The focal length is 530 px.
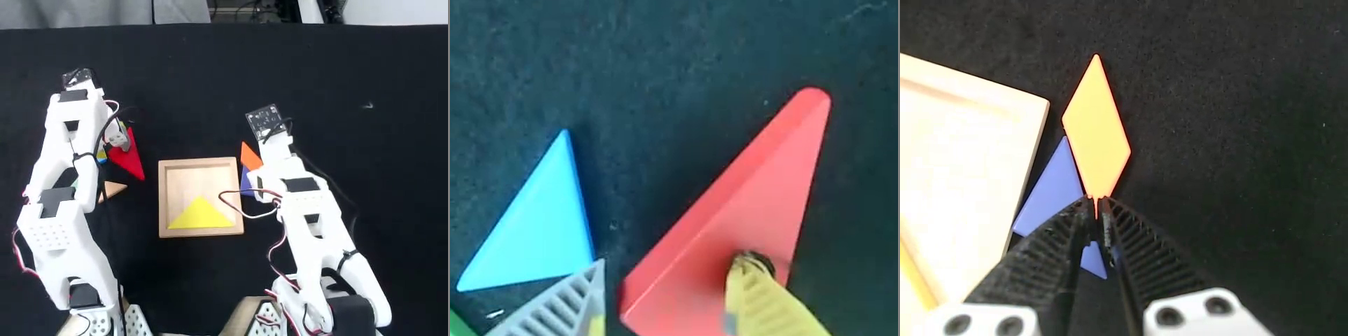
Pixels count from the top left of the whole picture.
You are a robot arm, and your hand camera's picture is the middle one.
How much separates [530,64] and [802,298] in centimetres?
8.3

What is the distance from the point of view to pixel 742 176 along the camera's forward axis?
0.372 feet

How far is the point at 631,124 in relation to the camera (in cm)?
10.9

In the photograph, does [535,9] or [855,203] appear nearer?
[535,9]

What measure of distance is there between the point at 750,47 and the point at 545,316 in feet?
0.217

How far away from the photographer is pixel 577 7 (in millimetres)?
99

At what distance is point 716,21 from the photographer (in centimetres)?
10.2

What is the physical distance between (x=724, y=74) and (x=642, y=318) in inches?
2.37

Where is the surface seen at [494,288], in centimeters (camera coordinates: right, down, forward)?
(-4.3, 2.9, 12.2)

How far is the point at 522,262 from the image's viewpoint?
4.61 inches

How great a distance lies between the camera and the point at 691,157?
113mm

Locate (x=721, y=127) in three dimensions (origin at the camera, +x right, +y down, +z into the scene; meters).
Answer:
(0.010, -0.008, 0.111)

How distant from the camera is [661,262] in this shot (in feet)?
0.399

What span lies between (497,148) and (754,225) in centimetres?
5.9

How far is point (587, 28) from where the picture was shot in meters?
0.100

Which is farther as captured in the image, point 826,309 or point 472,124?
point 826,309

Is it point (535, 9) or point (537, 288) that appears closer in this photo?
point (535, 9)
